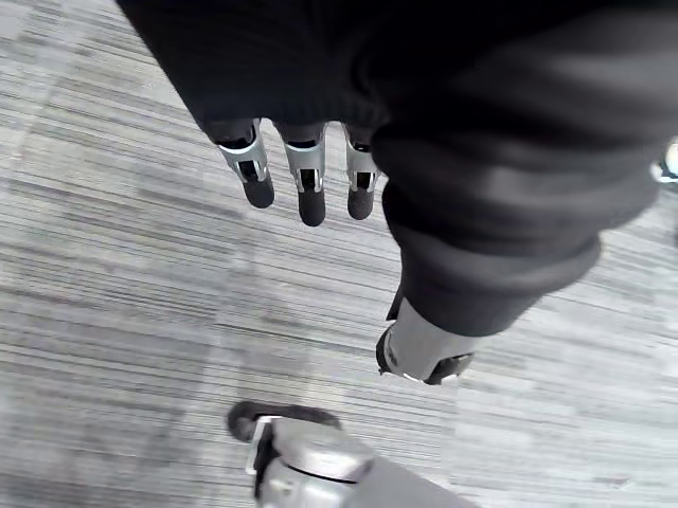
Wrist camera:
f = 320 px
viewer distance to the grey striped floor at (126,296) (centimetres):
48.6
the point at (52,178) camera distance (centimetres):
48.1
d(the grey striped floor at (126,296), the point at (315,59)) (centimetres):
54.1
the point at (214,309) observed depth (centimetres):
51.2
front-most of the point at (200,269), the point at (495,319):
point at (495,319)
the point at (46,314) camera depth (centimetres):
45.9
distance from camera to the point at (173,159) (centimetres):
52.4
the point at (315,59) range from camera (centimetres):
6.6
